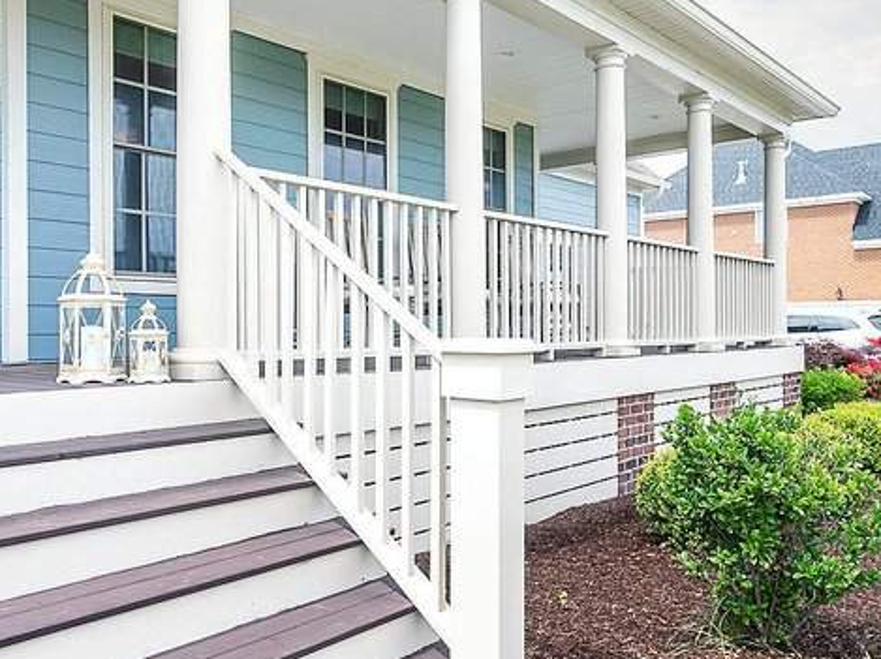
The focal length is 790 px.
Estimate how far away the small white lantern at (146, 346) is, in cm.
348.9
